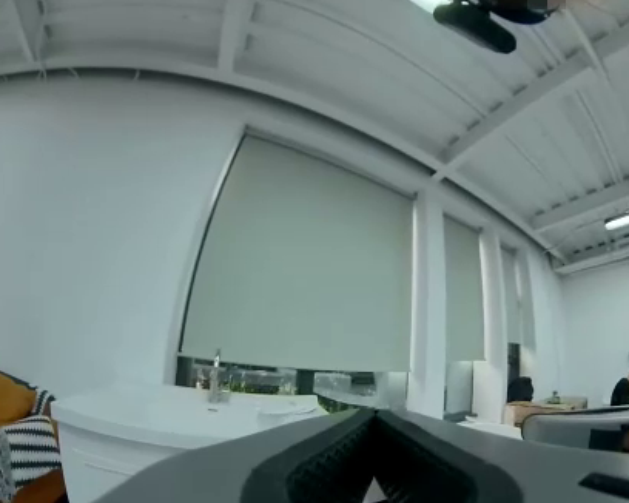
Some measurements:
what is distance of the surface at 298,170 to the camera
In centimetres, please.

Roughly 174.4 cm from the viewpoint.

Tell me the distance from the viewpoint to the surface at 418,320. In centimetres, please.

The depth is 155.7 cm.

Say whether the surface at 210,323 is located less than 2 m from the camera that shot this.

yep

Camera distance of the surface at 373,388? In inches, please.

Roughly 70.0 in from the viewpoint.

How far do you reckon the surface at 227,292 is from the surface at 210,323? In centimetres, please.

Around 19.4 cm, point to point.

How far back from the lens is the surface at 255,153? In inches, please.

Estimated at 66.2 in.

